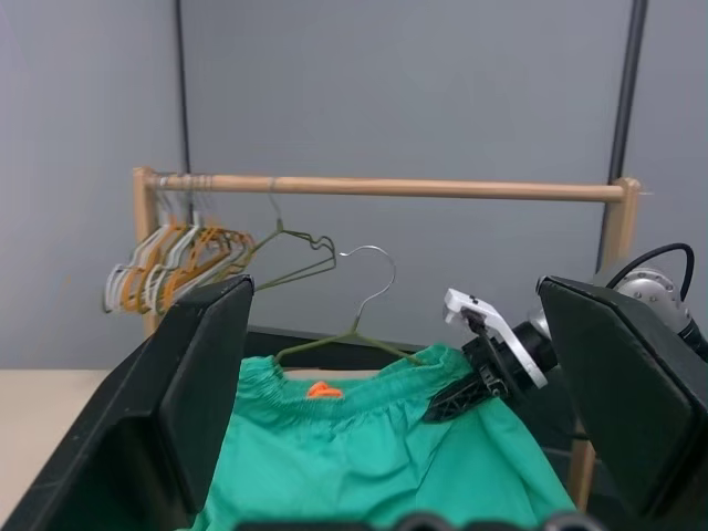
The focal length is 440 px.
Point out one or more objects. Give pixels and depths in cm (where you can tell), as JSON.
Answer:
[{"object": "wire hanger", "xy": [356, 333]}, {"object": "wooden rack", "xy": [388, 186], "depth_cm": 68.5}]

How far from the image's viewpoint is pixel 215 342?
7.7 centimetres

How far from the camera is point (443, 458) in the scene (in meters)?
0.375

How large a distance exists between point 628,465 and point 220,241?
701mm

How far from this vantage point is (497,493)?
0.351 m

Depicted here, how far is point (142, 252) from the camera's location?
0.646 m

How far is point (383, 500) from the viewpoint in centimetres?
35.1

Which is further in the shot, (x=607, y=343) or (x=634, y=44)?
(x=634, y=44)

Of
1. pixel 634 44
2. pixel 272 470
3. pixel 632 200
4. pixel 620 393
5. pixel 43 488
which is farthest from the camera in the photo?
pixel 634 44

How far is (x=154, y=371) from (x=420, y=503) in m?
0.352

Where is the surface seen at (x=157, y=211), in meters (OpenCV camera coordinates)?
(-0.311, -0.092, 0.694)

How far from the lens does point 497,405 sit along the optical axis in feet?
1.236

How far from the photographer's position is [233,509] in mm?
342

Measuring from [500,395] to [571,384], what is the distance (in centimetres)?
30.1

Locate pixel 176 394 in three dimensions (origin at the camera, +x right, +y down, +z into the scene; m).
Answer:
(-0.025, 0.018, 0.062)

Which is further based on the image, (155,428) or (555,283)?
(555,283)

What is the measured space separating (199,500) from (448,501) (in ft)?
1.106

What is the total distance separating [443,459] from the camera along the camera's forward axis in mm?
374
